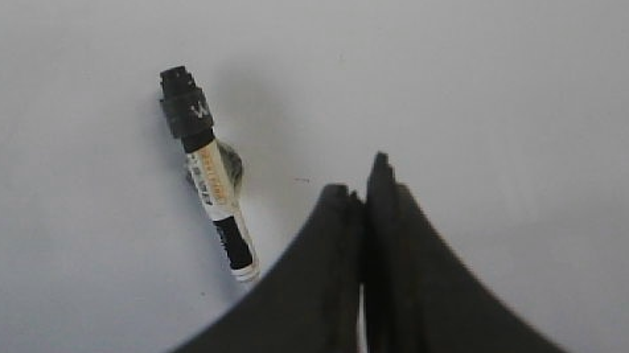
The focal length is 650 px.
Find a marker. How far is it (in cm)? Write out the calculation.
Position in the image: (184, 105)
Opposite edges: (192, 181), (225, 168)
Size in the image = √((225 - 192)² + (181 - 168)²) = 35 px
Physical size ≈ 1.7 cm
Depth = focal length · physical size / size in the image = 650 · 1.7 / 35 = 31.6 cm
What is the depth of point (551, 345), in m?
0.069
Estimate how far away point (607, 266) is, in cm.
39.6
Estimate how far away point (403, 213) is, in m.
0.104
